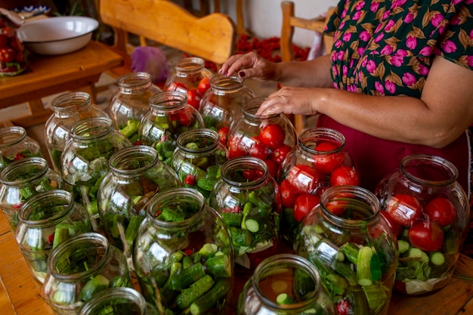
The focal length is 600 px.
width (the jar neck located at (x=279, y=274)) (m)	0.09
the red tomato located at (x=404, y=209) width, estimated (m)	0.06
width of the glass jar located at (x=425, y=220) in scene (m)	0.13
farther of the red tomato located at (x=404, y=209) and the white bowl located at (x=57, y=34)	white bowl
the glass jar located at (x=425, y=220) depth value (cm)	96
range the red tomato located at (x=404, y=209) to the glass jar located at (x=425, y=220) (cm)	4
